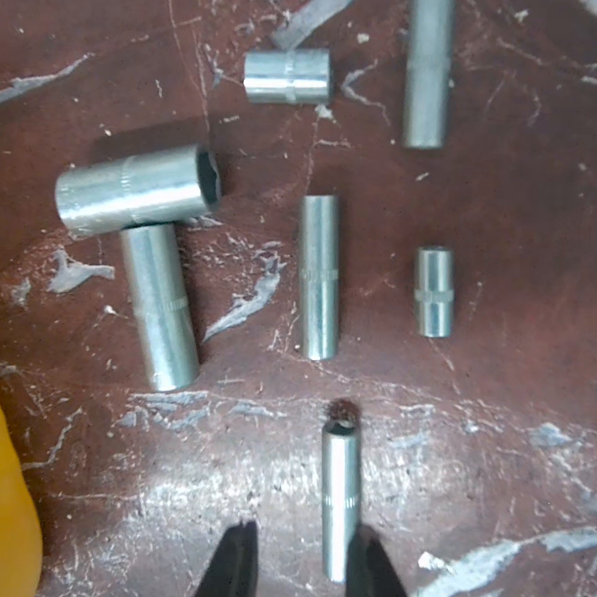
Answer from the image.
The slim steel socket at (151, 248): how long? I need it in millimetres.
I'd put the slim steel socket at (151, 248) at 48 mm.

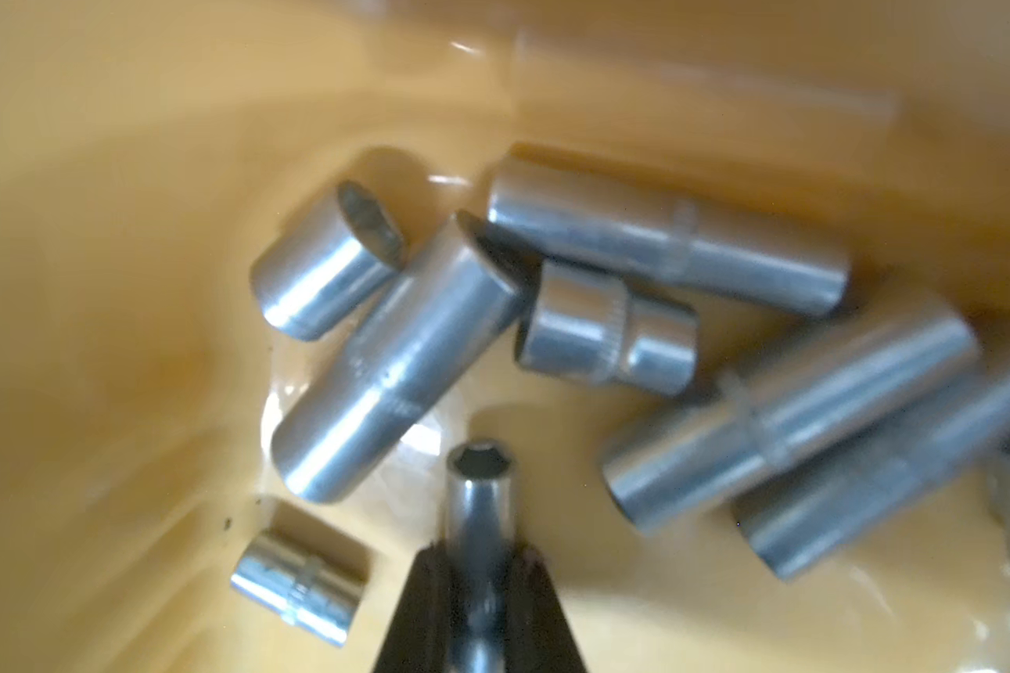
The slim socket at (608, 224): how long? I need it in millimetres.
I'd put the slim socket at (608, 224) at 47 mm.

